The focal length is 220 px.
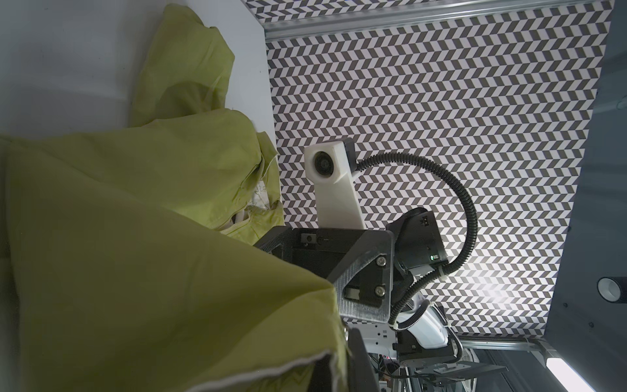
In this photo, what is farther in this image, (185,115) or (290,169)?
(290,169)

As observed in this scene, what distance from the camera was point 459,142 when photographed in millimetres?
624

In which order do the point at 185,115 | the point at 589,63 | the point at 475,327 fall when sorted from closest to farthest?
the point at 185,115 → the point at 589,63 → the point at 475,327

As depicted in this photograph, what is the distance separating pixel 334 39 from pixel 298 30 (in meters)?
0.103

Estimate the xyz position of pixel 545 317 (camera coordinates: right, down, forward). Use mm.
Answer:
(694, 323, 724)

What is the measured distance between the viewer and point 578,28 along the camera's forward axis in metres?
0.523

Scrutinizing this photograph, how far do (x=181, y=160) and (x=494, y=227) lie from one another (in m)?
0.784

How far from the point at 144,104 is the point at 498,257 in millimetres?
881

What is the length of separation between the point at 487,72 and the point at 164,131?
721 mm

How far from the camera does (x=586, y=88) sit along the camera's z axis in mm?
551

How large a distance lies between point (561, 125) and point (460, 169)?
0.844ft

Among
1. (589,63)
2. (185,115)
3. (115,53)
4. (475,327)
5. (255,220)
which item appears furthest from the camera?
(475,327)

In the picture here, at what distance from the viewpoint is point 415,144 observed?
25.39 inches

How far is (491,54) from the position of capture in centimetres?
56.1

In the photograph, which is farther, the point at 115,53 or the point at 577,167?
the point at 577,167

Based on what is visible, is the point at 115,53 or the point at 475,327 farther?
the point at 475,327

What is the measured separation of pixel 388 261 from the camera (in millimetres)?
161

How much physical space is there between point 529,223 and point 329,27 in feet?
2.541

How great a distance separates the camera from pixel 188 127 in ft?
0.830

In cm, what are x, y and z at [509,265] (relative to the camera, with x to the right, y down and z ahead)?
(54.5, 15.1, 69.0)

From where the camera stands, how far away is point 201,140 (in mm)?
267

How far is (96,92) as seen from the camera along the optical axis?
20.6 centimetres

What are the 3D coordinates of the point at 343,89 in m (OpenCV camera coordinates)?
(0.024, -0.334, 0.635)
